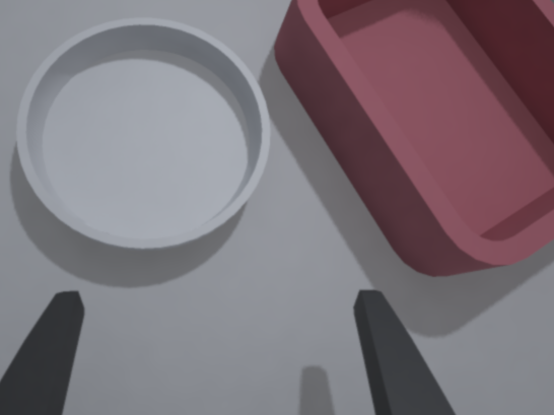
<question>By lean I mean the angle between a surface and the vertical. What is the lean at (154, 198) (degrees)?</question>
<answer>90 deg</answer>
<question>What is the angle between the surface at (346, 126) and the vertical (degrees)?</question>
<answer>0 deg</answer>
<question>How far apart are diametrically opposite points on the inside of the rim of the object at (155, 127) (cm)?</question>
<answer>8 cm</answer>
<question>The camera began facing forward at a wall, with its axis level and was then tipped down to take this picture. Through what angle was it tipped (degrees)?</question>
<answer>71 deg</answer>
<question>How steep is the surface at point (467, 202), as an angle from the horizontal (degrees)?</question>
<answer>0 deg</answer>
